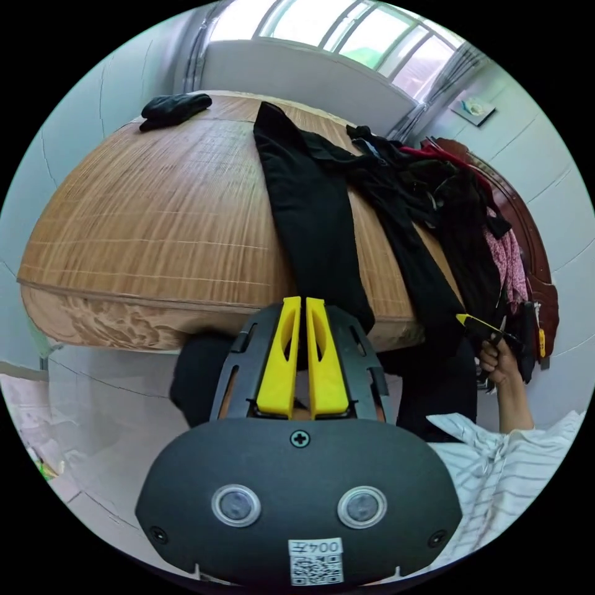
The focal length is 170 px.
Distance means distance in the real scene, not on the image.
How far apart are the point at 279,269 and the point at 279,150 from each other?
17.31 inches

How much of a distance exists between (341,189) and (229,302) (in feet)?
1.543

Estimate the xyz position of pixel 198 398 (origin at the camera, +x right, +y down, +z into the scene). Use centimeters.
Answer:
(-15.1, 13.9, 21.0)

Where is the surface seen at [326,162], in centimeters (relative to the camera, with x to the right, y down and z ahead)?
(8.5, -47.4, 46.9)

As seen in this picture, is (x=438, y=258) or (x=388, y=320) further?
(x=438, y=258)

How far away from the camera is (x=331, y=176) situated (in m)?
0.471

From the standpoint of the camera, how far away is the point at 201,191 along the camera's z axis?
32.4 centimetres

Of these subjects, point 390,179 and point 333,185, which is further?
point 390,179

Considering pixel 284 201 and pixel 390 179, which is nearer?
pixel 284 201

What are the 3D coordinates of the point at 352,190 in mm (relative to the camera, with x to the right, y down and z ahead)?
(182, -401, 529)

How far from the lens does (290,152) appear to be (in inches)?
17.56

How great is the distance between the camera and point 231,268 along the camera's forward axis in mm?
290

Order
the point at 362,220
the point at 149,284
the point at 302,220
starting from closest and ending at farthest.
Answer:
the point at 149,284 < the point at 302,220 < the point at 362,220

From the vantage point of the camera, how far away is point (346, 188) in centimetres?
52.3

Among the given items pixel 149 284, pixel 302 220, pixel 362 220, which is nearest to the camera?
pixel 149 284

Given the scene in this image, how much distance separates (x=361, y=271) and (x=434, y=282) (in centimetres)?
25.4

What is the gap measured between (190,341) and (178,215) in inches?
10.26

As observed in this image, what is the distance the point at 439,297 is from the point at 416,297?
0.074m

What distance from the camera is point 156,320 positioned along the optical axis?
24.4cm

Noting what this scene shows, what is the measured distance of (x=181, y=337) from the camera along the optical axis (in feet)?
0.916

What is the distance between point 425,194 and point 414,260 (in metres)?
0.581

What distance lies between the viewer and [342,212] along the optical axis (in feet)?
1.384

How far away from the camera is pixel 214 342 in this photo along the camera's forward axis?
26.5 centimetres
